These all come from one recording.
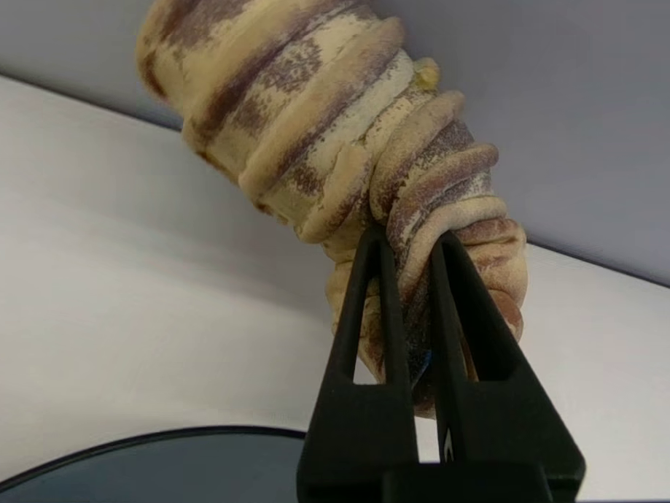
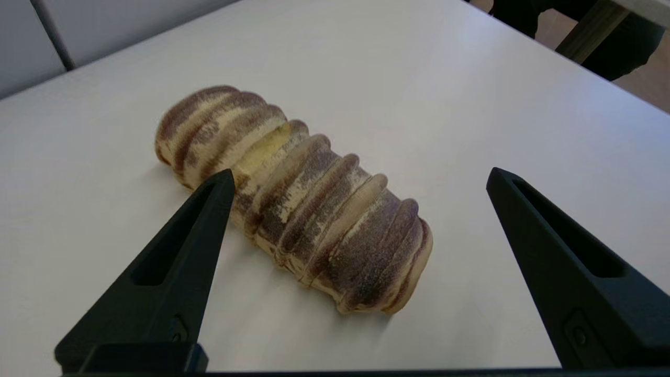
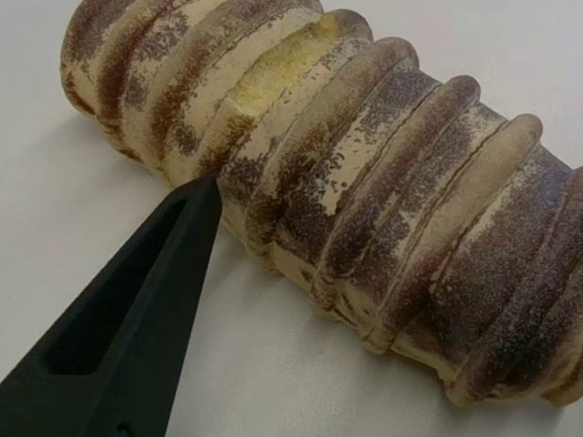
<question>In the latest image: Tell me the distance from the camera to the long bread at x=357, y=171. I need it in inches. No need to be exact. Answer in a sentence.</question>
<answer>The distance from the camera to the long bread at x=357, y=171 is 5 inches.</answer>
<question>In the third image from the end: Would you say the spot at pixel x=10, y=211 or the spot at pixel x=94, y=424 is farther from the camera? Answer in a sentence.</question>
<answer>Of the spot at pixel x=10, y=211 and the spot at pixel x=94, y=424, the more remote from the camera is the spot at pixel x=10, y=211.</answer>
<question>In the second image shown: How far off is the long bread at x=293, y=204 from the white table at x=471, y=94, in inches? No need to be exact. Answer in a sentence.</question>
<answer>Measured in 3D, the distance from the white table at x=471, y=94 to the long bread at x=293, y=204 is 9 inches.</answer>
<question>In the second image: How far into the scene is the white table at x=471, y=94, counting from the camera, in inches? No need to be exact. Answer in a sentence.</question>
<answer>The depth of the white table at x=471, y=94 is 12 inches.</answer>
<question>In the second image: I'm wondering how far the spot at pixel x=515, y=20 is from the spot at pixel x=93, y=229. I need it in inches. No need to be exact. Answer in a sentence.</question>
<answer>Taking depth into account, the spot at pixel x=93, y=229 and the spot at pixel x=515, y=20 are 64 inches apart.</answer>
